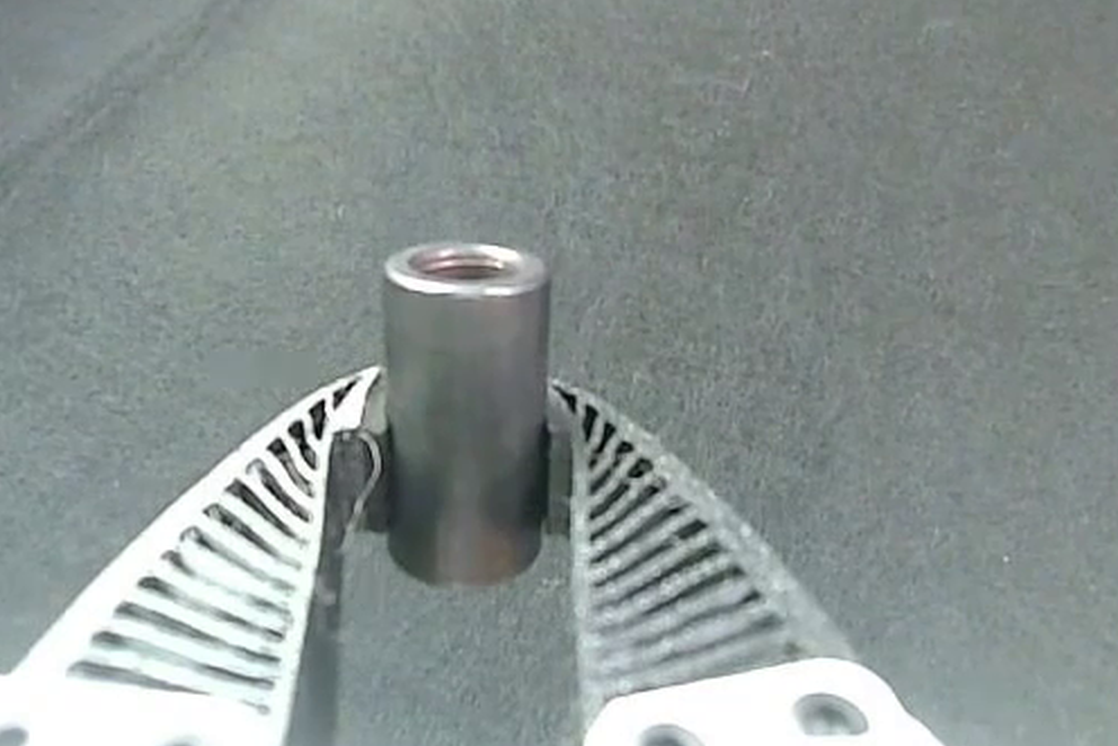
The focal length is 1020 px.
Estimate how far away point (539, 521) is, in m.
0.125
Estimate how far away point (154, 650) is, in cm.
8.7
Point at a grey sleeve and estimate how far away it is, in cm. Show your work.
Position in the image: (465, 404)
Opposite edges: (454, 583), (473, 243)
Size in pixels = √((473 - 454)² + (583 - 243)²) = 341 px
Physical size ≈ 4.1 cm
Depth = focal length × physical size / size in pixels = 1020 × 4.1 / 341 = 12.3 cm
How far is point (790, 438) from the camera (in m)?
0.237
